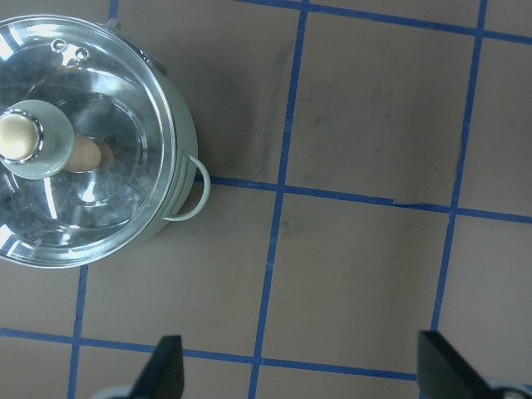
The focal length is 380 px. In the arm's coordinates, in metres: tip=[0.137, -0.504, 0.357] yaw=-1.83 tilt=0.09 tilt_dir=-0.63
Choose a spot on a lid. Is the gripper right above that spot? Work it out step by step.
Lid: at (76, 87)
Spot straight below the gripper: (270, 240)
Offset right in the picture ~ -0.217 m
Offset up in the picture ~ 0.187 m
Picture right, in the arm's axes = (cos(yaw), sin(yaw)) = (cos(-1.83), sin(-1.83)) = (-0.256, -0.967)
Picture up, in the arm's axes = (-sin(yaw), cos(yaw)) = (0.967, -0.256)
Move = offset right * picture right + offset up * picture up = -0.217 * (-0.256, -0.967) + 0.187 * (0.967, -0.256) = (0.236, 0.162) m
Goal = tip + move = (0.137, -0.504) + (0.236, 0.162) = (0.373, -0.342) m
Distance to move = sqrt(0.236**2 + 0.162**2) = 0.286 m
Lined up (within 0.02 m)? 0.286 >= 0.02, so no
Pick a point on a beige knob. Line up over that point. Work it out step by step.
Beige knob: at (19, 133)
Spot straight below the gripper: (270, 240)
Offset right in the picture ~ -0.203 m
Offset up in the picture ~ 0.114 m
Picture right, in the arm's axes = (cos(yaw), sin(yaw)) = (cos(-1.83), sin(-1.83)) = (-0.256, -0.967)
Picture up, in the arm's axes = (-sin(yaw), cos(yaw)) = (0.967, -0.256)
Move = offset right * picture right + offset up * picture up = -0.203 * (-0.256, -0.967) + 0.114 * (0.967, -0.256) = (0.162, 0.167) m
Goal = tip + move = (0.137, -0.504) + (0.162, 0.167) = (0.299, -0.337) m
Distance to move = sqrt(0.162**2 + 0.167**2) = 0.233 m
Already lined up (within 0.02 m)? 0.233 >= 0.02, so no
